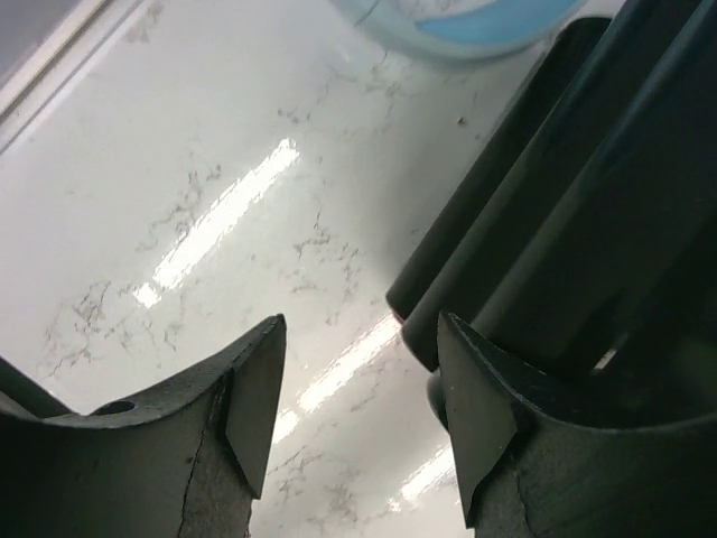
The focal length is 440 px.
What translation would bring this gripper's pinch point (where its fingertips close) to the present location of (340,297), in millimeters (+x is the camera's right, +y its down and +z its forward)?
(-15, 0, 152)

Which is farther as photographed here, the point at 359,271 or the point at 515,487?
the point at 359,271

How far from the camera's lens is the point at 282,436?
1.046 feet

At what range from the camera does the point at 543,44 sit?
0.271 metres

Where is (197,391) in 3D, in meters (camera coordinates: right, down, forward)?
(-0.031, 0.023, 0.082)

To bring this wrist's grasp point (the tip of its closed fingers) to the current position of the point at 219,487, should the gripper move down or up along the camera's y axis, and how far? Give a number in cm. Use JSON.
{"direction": "down", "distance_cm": 2.3}

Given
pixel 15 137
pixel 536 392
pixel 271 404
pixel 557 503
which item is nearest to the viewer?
pixel 557 503

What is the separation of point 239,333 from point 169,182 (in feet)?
0.356

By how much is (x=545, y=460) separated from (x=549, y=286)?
82 mm

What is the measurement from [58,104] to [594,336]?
305 millimetres

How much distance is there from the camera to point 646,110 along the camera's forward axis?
125mm

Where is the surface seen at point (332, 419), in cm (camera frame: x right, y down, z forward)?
(-2.4, 11.0, 32.3)

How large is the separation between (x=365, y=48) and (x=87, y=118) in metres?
0.173

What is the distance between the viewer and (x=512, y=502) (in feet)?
0.248

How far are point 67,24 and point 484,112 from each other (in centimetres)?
25.3

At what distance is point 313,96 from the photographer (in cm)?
26.9

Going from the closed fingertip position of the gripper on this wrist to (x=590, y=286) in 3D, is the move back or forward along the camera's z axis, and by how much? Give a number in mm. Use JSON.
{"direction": "back", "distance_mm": 21}

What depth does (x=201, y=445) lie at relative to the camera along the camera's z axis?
74 mm

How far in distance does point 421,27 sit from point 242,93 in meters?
0.116

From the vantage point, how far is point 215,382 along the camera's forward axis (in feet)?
0.286

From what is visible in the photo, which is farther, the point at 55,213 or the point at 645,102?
the point at 55,213

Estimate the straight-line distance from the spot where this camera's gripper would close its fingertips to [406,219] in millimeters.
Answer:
155

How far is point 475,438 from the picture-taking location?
0.100 meters

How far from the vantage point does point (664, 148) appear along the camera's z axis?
121 millimetres

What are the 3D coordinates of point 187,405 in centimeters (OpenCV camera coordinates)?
(-3.0, 2.3, 7.5)

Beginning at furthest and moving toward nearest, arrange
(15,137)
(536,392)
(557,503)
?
(15,137) → (536,392) → (557,503)

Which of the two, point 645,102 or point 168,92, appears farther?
point 168,92
